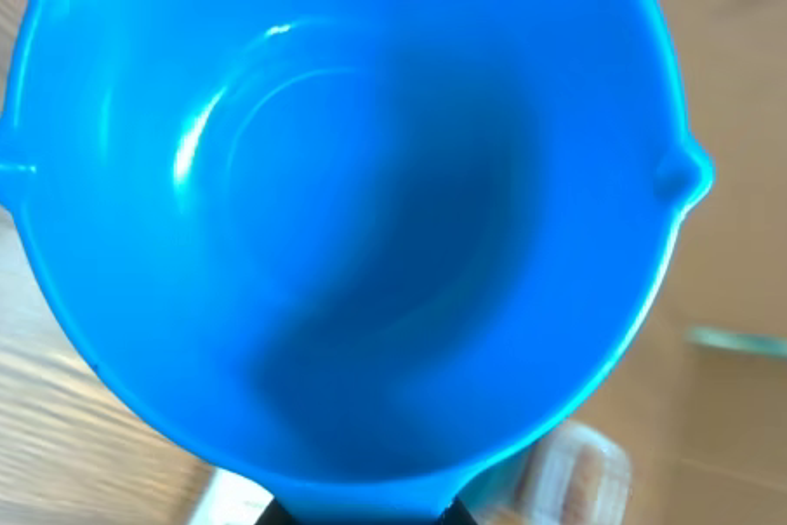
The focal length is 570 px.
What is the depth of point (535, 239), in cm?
10.7
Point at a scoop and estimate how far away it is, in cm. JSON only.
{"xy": [350, 197], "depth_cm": 11.7}
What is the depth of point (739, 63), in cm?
43.4
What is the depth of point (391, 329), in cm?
11.7
